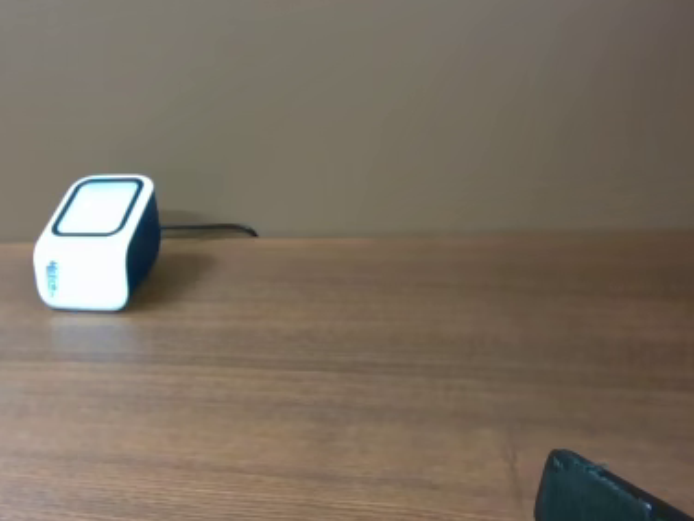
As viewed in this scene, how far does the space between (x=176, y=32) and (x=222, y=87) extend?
0.066 meters

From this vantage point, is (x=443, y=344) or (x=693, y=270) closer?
(x=443, y=344)

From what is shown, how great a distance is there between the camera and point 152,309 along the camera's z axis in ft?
1.660

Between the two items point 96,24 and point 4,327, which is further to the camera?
point 96,24

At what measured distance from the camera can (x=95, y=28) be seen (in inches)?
21.30

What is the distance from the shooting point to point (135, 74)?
562 mm

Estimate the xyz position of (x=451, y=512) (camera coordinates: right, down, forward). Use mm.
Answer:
(51, 128, 317)

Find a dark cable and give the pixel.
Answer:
[209, 228]

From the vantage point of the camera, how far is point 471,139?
1.940 ft

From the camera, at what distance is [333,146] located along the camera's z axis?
59.6 cm

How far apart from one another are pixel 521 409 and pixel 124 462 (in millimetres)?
244

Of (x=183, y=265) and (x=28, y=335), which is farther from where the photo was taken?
(x=183, y=265)

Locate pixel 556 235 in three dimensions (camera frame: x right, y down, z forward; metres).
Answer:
(0.199, -0.025, 0.621)

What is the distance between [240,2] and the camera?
20.96 inches

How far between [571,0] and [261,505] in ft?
1.547

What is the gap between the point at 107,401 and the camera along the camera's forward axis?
394 millimetres

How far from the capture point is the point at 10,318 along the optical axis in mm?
492

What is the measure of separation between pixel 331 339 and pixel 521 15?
1.061 ft
